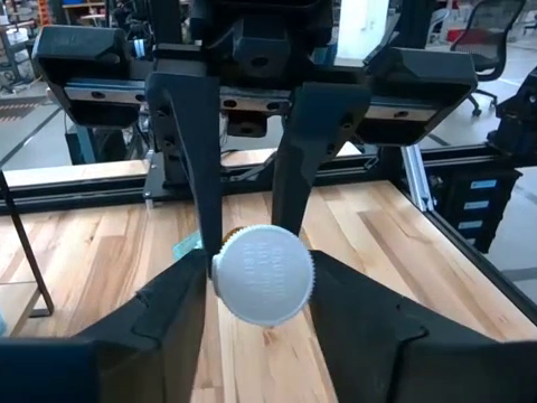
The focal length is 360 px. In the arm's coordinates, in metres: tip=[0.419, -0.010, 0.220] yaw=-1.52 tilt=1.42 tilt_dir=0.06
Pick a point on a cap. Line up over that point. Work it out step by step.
Cap: at (263, 264)
Where the gripper would land: below the picture
Offset right in the picture ≈ -0.001 m
Offset up in the picture ≈ -0.010 m, after correcting for the viewing angle (in raw pixels, the point is above the landing spot)
Picture right, in the arm's axes = (cos(yaw), sin(yaw)) = (cos(-1.52), sin(-1.52)) = (0.051, -0.999)
Picture up, in the arm's axes = (-sin(yaw), cos(yaw)) = (0.999, 0.051)
Move = offset right · picture right + offset up · picture up = -0.001 · (0.051, -0.999) + (-0.010) · (0.999, 0.051) = (-0.010, 0.000) m
New position = tip + move = (0.419, -0.010) + (-0.010, 0.000) = (0.409, -0.010) m
Distance to move = √((-0.010)² + 0.000²) = 0.010 m
Lined up to begin with (within 0.02 m)? 0.010 < 0.02, so yes
